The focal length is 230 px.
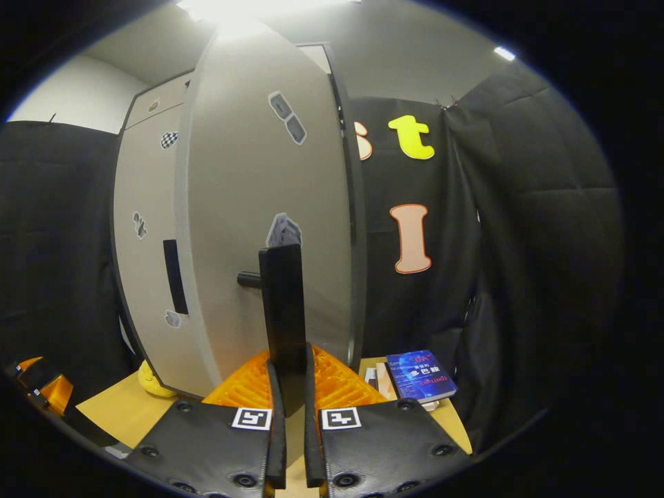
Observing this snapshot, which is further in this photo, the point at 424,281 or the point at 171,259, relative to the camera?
the point at 424,281

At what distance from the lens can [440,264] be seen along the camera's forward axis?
515 millimetres

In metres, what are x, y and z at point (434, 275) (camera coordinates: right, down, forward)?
(0.263, 0.073, 0.519)

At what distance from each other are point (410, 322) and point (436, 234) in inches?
10.29

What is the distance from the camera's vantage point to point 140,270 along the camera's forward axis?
0.340 ft

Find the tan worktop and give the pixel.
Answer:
[126,409]

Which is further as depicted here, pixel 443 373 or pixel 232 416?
pixel 443 373

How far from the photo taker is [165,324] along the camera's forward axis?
10.5 cm

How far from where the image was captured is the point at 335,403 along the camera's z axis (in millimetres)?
64

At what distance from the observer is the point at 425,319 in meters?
0.528

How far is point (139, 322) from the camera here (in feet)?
0.354

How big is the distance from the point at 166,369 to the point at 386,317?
0.507m

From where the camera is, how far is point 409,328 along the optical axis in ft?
1.740

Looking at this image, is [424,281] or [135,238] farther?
[424,281]

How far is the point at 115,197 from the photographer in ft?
0.333

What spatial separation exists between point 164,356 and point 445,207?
0.606m

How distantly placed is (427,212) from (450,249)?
4.73 inches

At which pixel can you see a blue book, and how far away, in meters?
[420, 377], 0.173 meters

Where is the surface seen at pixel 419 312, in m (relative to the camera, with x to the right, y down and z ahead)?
(0.234, 0.182, 0.528)
